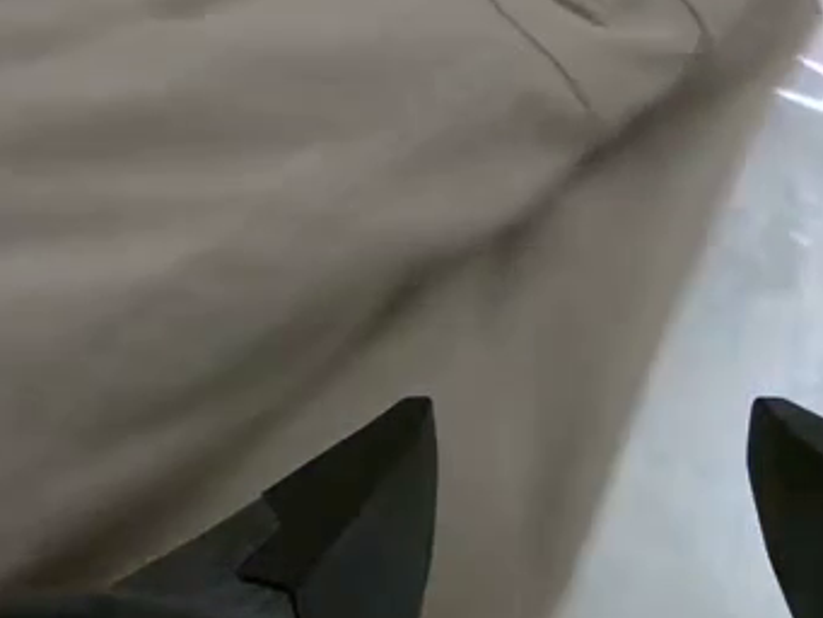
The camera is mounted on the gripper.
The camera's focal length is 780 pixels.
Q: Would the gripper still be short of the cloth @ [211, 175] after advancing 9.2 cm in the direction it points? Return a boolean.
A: false
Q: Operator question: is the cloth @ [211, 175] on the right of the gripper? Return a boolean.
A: false
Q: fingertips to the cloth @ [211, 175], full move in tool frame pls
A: 7.1 cm to the left, 2.7 cm up, 5.6 cm forward
